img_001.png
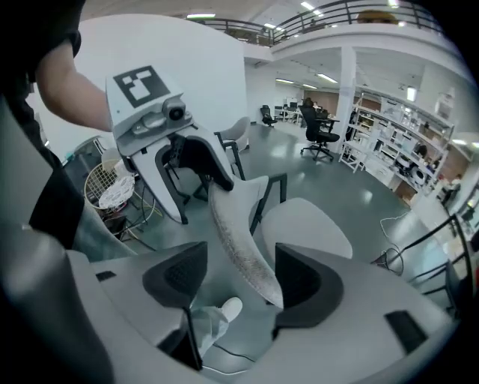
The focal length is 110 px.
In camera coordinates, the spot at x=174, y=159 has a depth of 5.9 in.
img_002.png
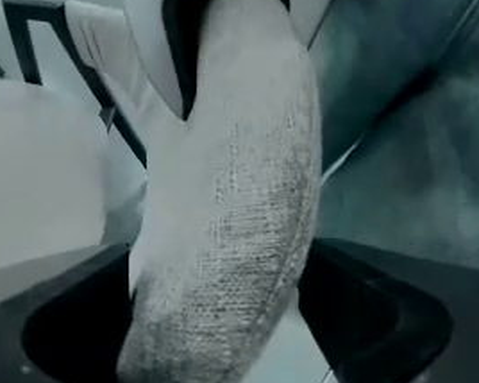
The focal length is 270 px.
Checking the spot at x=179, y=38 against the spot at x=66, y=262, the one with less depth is the spot at x=66, y=262.
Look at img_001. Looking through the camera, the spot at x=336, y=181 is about 50.9 in away.
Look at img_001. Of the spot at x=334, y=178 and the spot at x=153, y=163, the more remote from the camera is the spot at x=334, y=178.
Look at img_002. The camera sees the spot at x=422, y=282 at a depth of 2.0 in.
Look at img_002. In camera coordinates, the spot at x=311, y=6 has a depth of 4.9 in.
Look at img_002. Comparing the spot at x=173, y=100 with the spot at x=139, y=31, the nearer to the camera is the spot at x=139, y=31.
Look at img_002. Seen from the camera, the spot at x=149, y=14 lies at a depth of 4.5 in.
